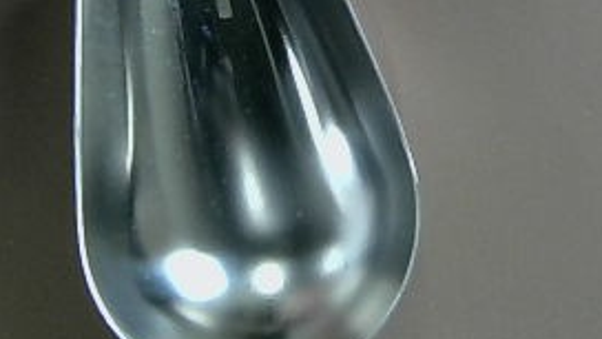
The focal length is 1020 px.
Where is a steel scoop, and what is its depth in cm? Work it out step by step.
Pixel: (248, 185)
Edge pixels: (80, 224), (414, 224)
Size in the image = 414 - 80 = 334 px
Real size ~ 9.7 cm
Depth = focal length * real size / size in the image = 1020 * 9.7 / 334 = 29.6 cm
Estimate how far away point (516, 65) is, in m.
0.336
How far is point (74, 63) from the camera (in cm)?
32.8
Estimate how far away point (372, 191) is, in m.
0.306
